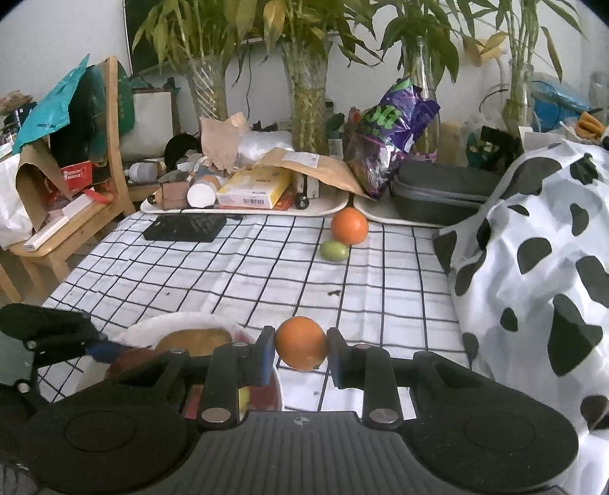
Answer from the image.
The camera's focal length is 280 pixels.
| deeper object, the spot at pixel 271,384 vs the spot at pixel 434,257 | spot at pixel 434,257 |
| the spot at pixel 163,121 z distance from camera (centimetres) | 90.0 |
| the spot at pixel 399,256 depth (from camera) (centimetres) | 36.6 |
| the spot at pixel 87,214 depth beyond the spot at pixel 224,271 (centimetres) | 32.0 |
| the spot at pixel 293,307 depth (from camera) (centimetres) | 30.9 |
| measured distance the spot at pixel 434,257 to the spot at pixel 293,307 (centimetres) | 20.4 |
